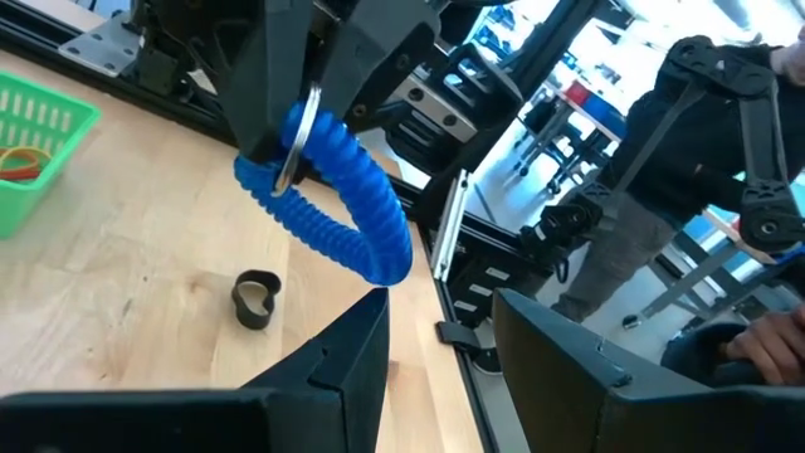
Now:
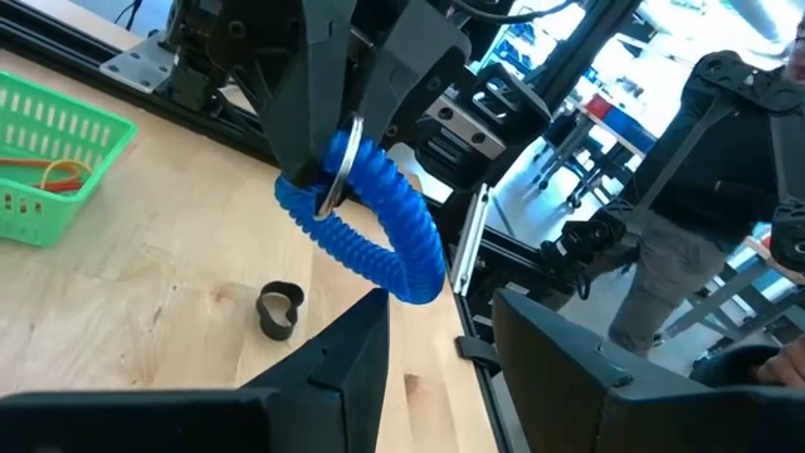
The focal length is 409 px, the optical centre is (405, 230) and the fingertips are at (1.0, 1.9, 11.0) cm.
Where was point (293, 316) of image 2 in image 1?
[270, 304]
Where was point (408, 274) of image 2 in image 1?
[375, 255]
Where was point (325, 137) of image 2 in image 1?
[283, 110]
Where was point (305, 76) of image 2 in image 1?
[263, 46]
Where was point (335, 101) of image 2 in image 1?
[295, 73]
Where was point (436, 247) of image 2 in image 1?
[401, 225]
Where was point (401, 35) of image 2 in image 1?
[368, 8]
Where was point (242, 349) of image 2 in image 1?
[217, 339]
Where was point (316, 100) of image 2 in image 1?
[274, 75]
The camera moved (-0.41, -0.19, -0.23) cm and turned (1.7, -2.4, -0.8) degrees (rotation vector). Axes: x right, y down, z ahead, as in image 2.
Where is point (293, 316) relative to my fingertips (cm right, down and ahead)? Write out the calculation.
Same point in image 1: (270, 304)
Lens distortion: small
Without the rotation = (270, 304) rotated by (-1.7, 2.4, 0.8) degrees = (287, 314)
Disparity in x = 287 - 293 = -6 px, too small to triangulate
Depth by eye: about 32.5 cm
Right of the camera = (x - centre x) * depth / focal length = (293 - 405) * 32.5 / 409 = -8.9 cm
Down from the camera = (y - centre y) * depth / focal length = (316 - 230) * 32.5 / 409 = 6.8 cm
From the fingertips = (right, down, depth) - fingertips = (-8.9, 6.8, 32.5) - (1.0, 1.9, 11.0) = (-9.9, 4.9, 21.5) cm
If I closed now, would that point be between the fingertips? no
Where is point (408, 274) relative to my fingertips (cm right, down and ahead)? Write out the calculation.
Same point in image 1: (375, 255)
Lens distortion: small
Without the rotation = (375, 255) rotated by (-1.7, 2.4, 0.8) degrees = (392, 267)
Disparity in x = 392 - 408 = -16 px
Pixels from centre = 392 - 405 = -13 px
Depth = (focal length * move right - pixels from centre * move ahead) / disparity = (409 * (-0.41) - (-13) * (-0.23)) / (-16) = (-167.69 - 2.99) / (-16) = -170.68 / (-16) = 10.7 cm
Right of the camera = (x - centre x) * depth / focal length = (408 - 405) * 10.7 / 409 = 0.1 cm
Down from the camera = (y - centre y) * depth / focal length = (274 - 230) * 10.7 / 409 = 1.2 cm
From the fingertips = (right, down, depth) - fingertips = (0.1, 1.2, 10.7) - (1.0, 1.9, 11.0) = (-0.9, -0.7, -0.3) cm
If I closed now, would that point be between the fingertips? yes
